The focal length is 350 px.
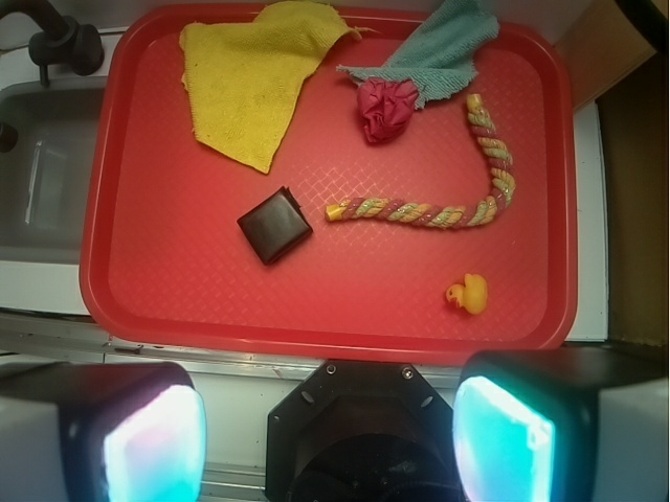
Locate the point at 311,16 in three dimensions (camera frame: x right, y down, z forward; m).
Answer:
(-0.006, -0.207, 0.287)

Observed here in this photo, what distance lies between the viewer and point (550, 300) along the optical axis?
0.277 meters

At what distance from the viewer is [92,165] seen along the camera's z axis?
294 millimetres

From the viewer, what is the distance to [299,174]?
0.299m

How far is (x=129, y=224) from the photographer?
301mm

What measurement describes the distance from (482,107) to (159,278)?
0.314 meters

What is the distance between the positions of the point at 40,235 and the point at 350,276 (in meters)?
0.293

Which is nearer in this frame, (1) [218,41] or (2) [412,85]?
(2) [412,85]

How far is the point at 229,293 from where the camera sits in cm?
29.2

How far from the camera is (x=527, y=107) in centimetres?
29.8

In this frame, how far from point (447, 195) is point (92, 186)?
12.13 inches

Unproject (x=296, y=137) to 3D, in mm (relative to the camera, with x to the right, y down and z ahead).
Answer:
(-19, -104, 302)

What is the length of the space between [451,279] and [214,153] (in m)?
0.232

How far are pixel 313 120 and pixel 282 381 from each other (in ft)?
0.742

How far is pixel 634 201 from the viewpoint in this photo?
0.265 m

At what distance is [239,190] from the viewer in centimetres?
29.9

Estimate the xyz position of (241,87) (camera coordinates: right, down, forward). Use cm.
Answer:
(-6.9, -15.1, 30.3)

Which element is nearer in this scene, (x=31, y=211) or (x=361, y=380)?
(x=361, y=380)

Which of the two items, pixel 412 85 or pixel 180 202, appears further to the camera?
pixel 180 202

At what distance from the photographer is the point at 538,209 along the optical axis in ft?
0.942

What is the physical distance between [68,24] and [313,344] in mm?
372
